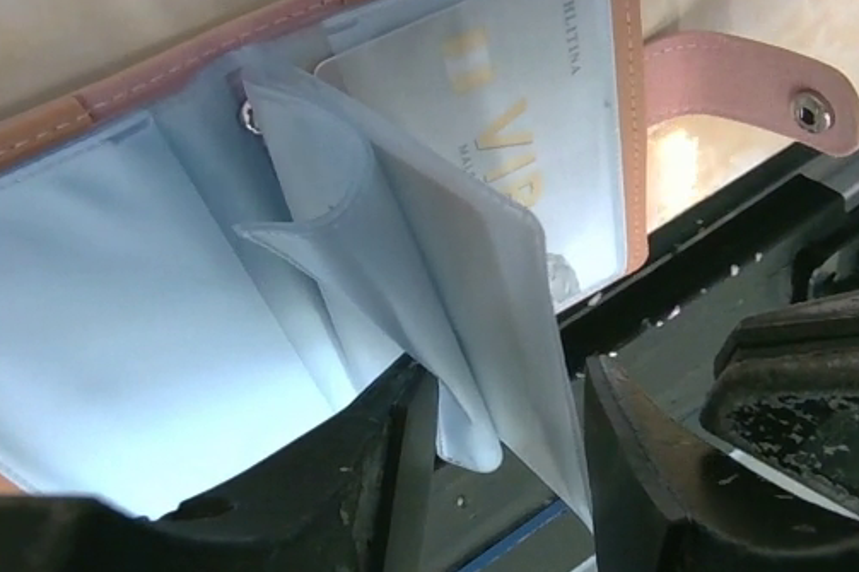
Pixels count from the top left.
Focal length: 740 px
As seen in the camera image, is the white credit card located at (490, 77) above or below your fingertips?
above
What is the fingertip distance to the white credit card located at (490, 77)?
approx. 6 cm
